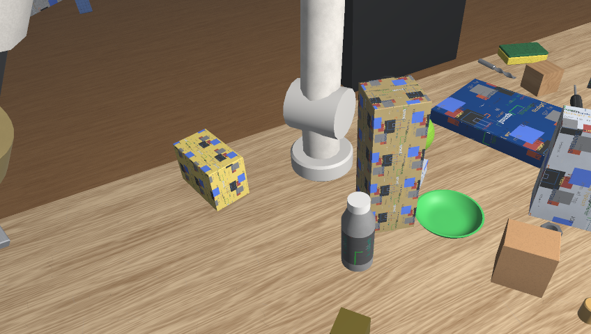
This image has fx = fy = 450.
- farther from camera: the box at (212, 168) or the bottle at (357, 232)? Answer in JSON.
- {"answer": "box"}
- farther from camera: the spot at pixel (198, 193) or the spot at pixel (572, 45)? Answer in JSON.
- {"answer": "spot at pixel (572, 45)"}
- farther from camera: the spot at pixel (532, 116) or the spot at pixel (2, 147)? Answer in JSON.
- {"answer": "spot at pixel (532, 116)"}
